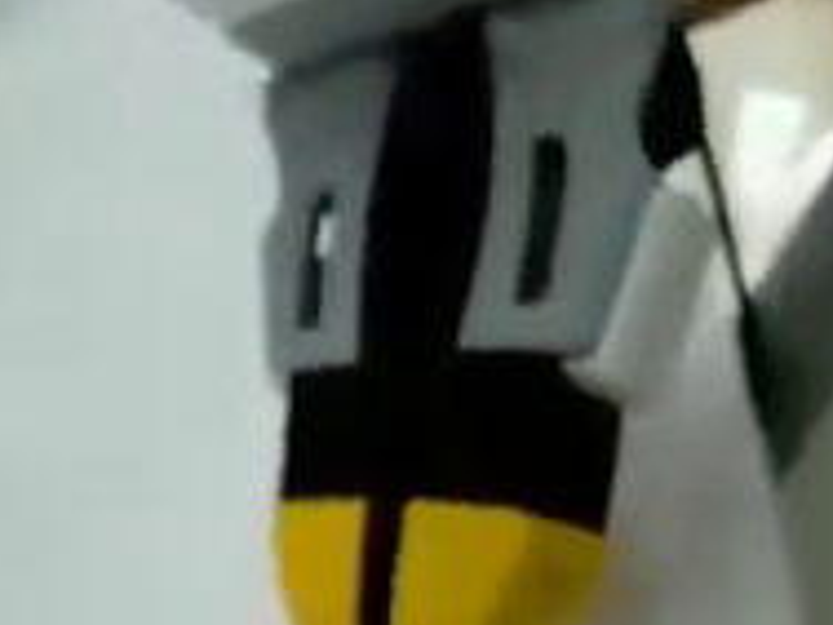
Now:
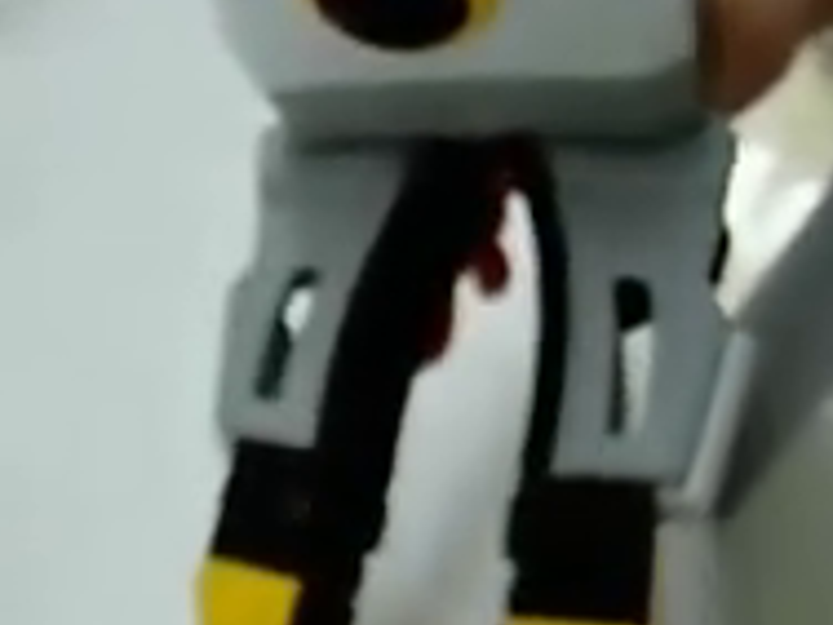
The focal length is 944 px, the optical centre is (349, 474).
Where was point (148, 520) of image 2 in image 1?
[170, 497]
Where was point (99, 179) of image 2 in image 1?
[106, 164]
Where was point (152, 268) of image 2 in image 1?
[160, 250]
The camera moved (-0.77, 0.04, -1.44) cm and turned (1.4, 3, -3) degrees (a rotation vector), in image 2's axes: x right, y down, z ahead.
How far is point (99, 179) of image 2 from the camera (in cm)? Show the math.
Match in image 1: (106, 164)
Lens distortion: too large to triangulate
Depth ≈ 41.2 cm
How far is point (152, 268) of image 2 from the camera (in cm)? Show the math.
Match in image 1: (160, 250)
Lens distortion: small
With the camera's turn undone = (160, 250) rotated by (-1.4, -3, 3) degrees = (121, 261)
Parallax in x = 121 - 152 = -31 px
Pixels from centre = 121 - 349 = -228 px
Depth = (focal length * move right - pixels from centre * move ahead) / parallax = (944 * (-0.77) - (-228) * (-1.44)) / (-31) = (-726.88 - 328.32) / (-31) = -1055.2 / (-31) = 34.0 cm
